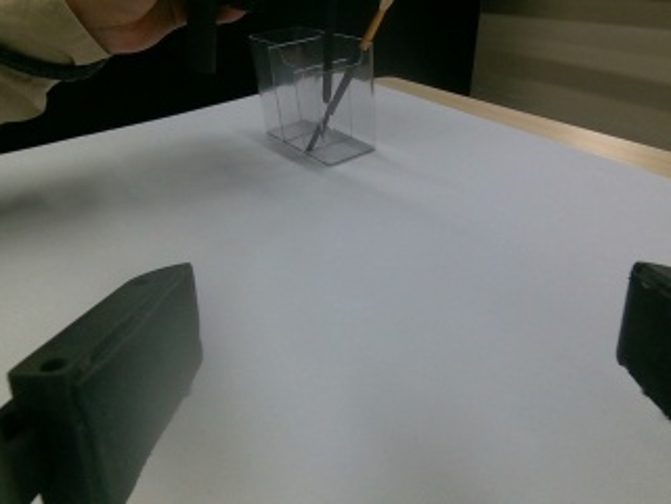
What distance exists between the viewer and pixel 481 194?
358 mm

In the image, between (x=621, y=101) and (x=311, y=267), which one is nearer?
(x=311, y=267)

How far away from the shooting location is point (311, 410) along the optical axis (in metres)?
0.212

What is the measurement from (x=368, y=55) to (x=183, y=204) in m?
0.205

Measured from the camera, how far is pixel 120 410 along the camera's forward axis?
6.8 cm

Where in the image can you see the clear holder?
(313,95)

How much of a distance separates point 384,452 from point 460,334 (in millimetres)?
78

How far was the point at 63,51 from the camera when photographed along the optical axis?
1.163ft

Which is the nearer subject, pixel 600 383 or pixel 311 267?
pixel 600 383

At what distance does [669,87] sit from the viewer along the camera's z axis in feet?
3.972

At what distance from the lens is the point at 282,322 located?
0.861 ft

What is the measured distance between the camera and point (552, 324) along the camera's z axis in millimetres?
237

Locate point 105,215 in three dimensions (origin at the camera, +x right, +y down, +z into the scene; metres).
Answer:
(-0.190, -0.031, 0.392)

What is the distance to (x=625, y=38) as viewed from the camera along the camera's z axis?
49.39 inches

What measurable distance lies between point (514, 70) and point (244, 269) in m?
1.602

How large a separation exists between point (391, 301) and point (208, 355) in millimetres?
105

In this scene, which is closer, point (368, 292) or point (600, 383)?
point (600, 383)

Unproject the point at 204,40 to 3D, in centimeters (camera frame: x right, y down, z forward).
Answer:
(-10.7, -17.3, 38.1)
